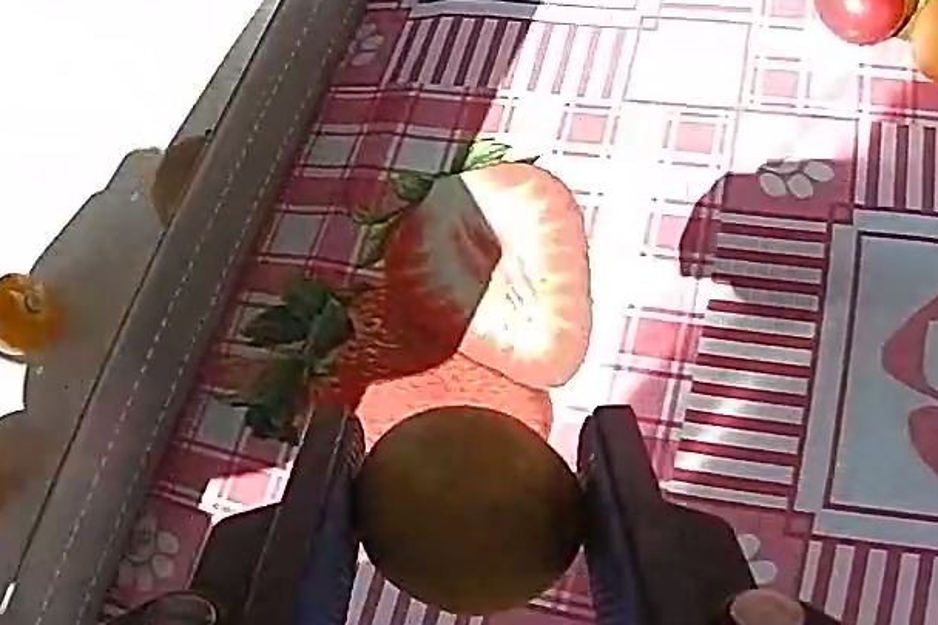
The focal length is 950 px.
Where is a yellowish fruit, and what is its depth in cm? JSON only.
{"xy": [468, 506], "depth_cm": 10.9}
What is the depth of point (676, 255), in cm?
20.4
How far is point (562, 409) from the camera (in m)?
0.193
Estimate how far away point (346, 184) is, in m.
0.240
